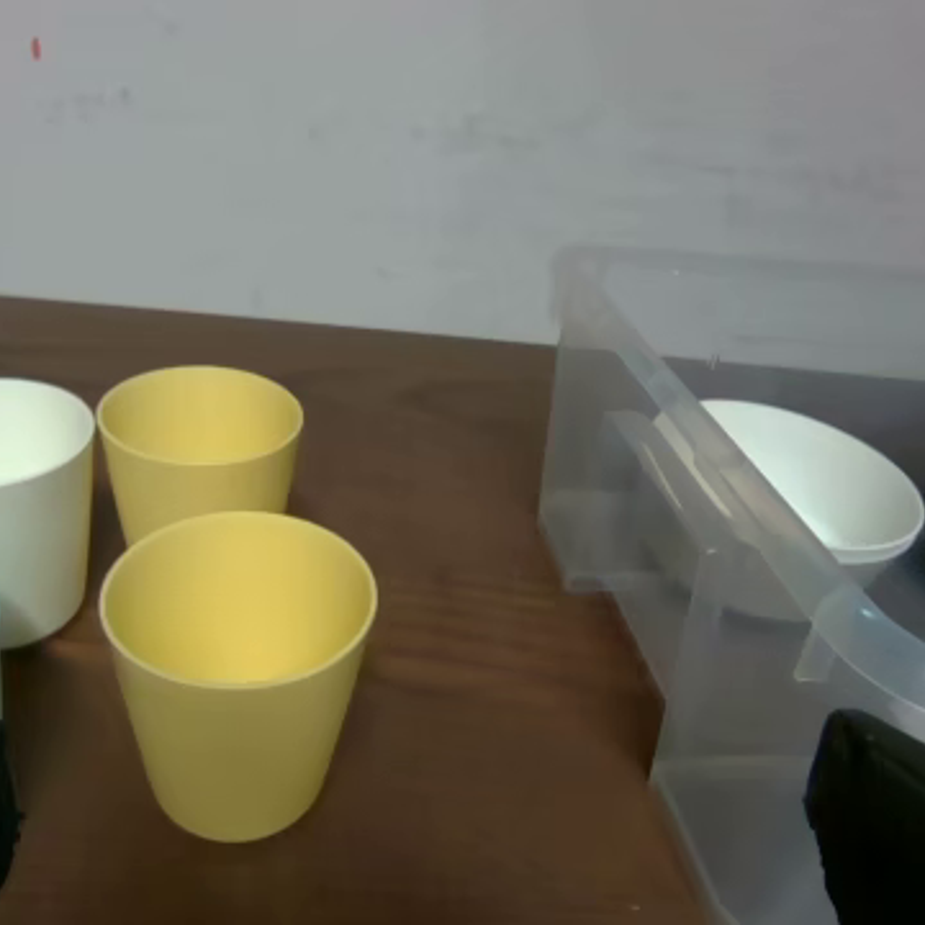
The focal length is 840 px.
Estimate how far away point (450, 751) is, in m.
0.301
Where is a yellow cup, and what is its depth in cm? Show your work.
Position in the image: (240, 594)
Edge pixels: (213, 515), (299, 814)
Span in the image = sqrt((299 - 213)^2 + (814 - 515)^2) = 311 px
True span ≈ 9.8 cm
Distance from the camera = focal length * true span / span in the image = 840 * 9.8 / 311 = 26.5 cm
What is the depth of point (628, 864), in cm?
26.9
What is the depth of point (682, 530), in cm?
26.5
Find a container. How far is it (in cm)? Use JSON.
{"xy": [844, 345], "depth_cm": 40.2}
